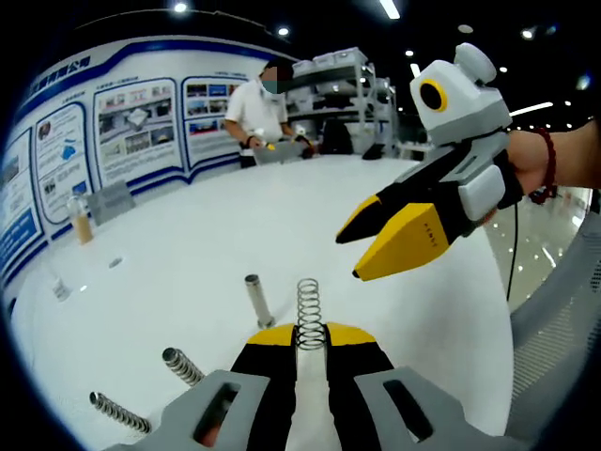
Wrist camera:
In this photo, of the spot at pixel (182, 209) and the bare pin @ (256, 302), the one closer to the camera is the bare pin @ (256, 302).
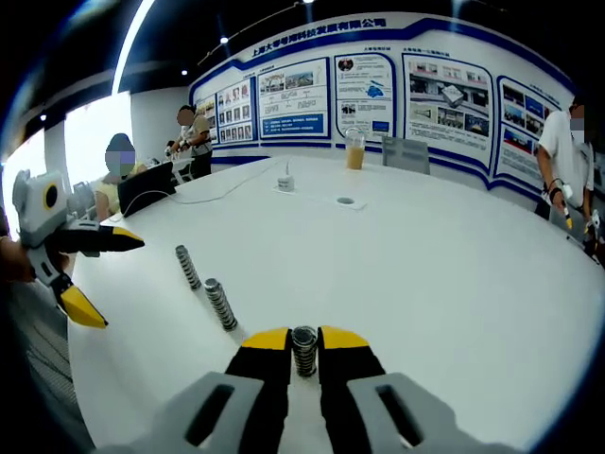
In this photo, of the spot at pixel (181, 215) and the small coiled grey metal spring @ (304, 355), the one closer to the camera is the small coiled grey metal spring @ (304, 355).
